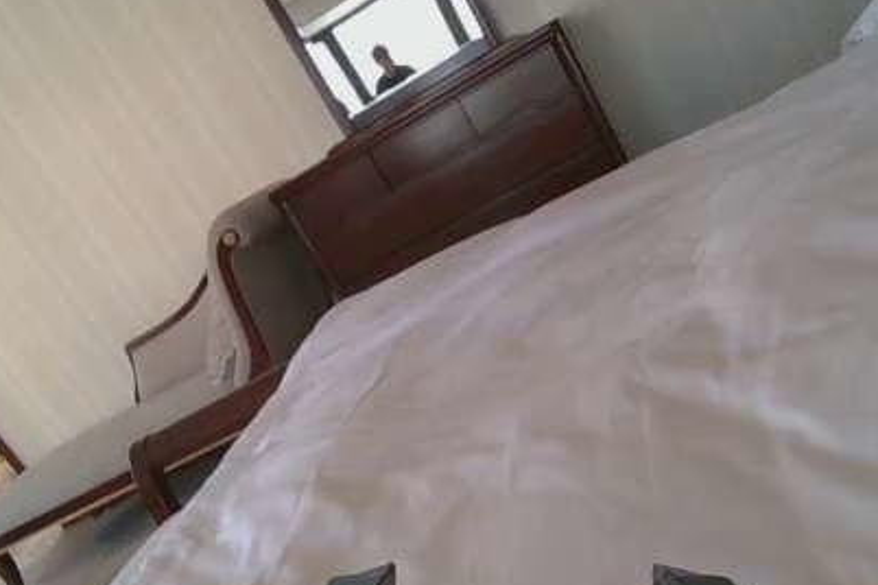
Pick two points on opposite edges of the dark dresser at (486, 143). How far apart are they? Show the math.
Physical size: about 112.5 cm
Opposite edges: (304, 237), (591, 89)
Size in pixels = sqrt((591 - 304)^2 + (237 - 89)^2) = 323 px
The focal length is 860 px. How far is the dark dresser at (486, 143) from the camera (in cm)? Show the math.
Distance = focal length * physical size / size in pixels = 860 * 112.5 / 323 = 299.5 cm
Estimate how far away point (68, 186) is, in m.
3.624
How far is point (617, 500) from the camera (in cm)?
50.1
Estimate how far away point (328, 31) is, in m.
3.204
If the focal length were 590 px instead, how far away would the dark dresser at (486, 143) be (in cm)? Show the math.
Distance = focal length * physical size / size in pixels = 590 * 112.5 / 323 = 205.5 cm
